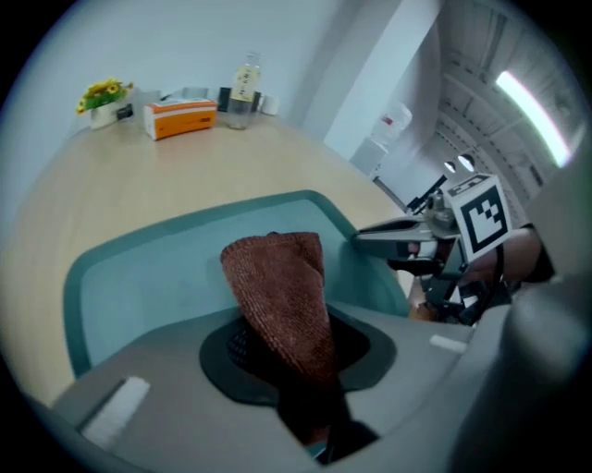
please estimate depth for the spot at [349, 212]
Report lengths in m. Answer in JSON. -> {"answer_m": 0.261}
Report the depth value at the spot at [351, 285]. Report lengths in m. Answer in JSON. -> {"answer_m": 0.160}
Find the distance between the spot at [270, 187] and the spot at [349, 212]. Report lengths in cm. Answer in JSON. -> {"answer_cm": 15.6}
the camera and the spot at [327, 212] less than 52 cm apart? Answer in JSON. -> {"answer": true}
